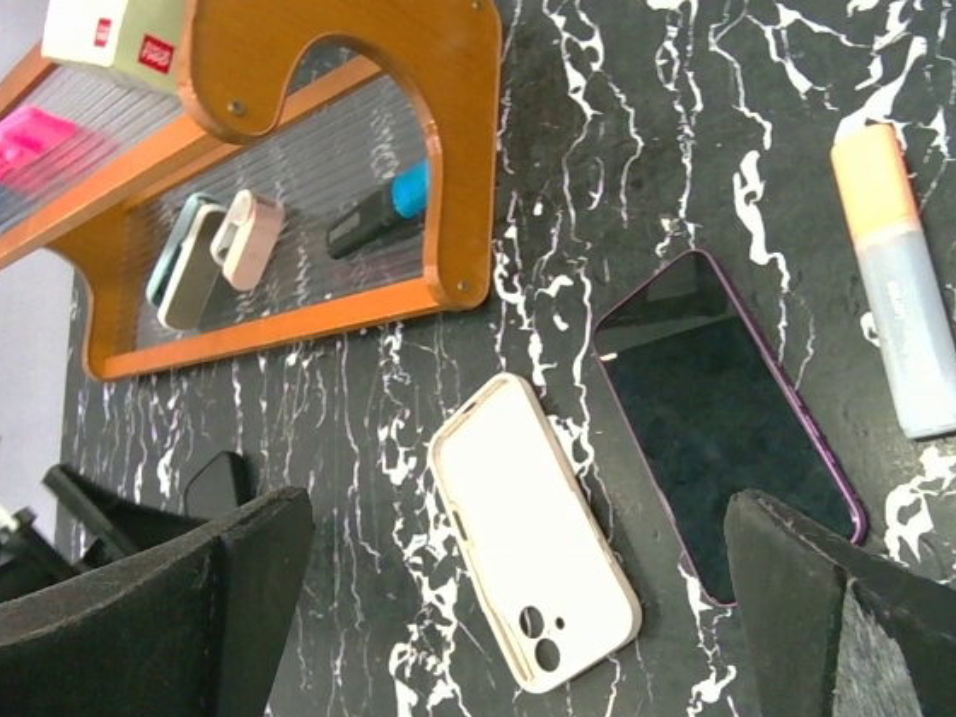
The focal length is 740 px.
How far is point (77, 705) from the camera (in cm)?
7.5
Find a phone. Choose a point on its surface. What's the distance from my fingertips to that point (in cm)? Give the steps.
Where the fingertips would meet: pixel (515, 505), depth ~ 14.9 cm
Phone: pixel (716, 413), depth ~ 31.2 cm
Ahead = object depth - fingertip depth = 31.2 - 14.9 = 16.3 cm
Right of the fingertips ~ 7.6 cm
Down from the fingertips ~ -1.9 cm
Distance = sqrt(ahead**2 + right**2 + down**2) = sqrt(16.3**2 + 7.6**2 + (-1.9)**2) = 18.1 cm
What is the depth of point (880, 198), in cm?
26.9
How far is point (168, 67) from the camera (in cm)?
32.3
